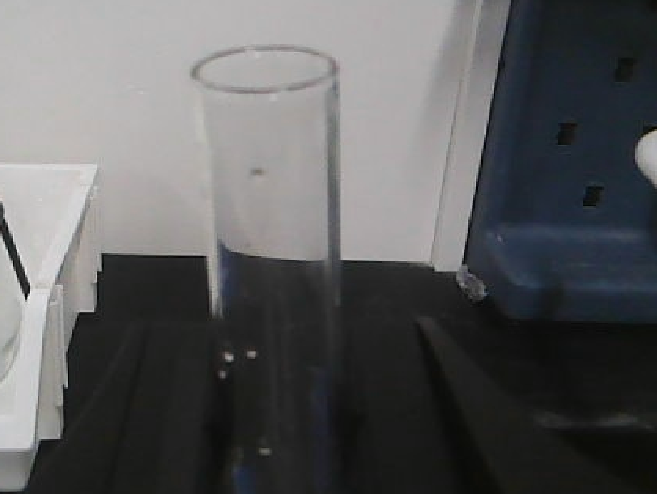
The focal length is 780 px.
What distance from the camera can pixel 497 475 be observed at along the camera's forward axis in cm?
7.9

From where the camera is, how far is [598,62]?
620mm

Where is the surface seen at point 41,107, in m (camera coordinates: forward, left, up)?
(0.624, 0.237, 0.114)

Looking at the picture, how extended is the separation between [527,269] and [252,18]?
0.975 ft

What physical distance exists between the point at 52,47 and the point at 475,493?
59.8 centimetres

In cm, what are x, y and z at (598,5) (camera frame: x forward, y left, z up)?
(59.6, -20.6, 18.5)

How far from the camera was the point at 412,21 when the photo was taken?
62.0 cm

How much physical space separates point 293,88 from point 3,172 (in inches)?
21.42

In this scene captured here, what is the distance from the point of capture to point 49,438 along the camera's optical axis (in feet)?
1.589

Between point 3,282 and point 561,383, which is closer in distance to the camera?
point 3,282

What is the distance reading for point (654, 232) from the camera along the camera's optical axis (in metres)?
0.701

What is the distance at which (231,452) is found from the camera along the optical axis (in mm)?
99

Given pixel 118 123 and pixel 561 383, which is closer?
pixel 561 383

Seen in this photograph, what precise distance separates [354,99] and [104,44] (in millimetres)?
210

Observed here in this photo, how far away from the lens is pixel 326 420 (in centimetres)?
10.0

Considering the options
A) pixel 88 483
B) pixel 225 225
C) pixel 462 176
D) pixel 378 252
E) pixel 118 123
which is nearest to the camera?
pixel 88 483

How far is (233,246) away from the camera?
0.330 ft

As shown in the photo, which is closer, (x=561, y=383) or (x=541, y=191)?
(x=561, y=383)

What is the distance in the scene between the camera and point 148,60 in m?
0.614

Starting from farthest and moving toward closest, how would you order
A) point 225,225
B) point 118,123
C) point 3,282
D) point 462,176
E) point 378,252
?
point 378,252 > point 462,176 > point 118,123 > point 3,282 > point 225,225

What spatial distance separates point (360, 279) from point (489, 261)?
11.2 centimetres

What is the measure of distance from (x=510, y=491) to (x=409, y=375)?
0.026m

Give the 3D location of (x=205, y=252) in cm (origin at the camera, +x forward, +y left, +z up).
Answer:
(70.5, 11.2, -0.6)
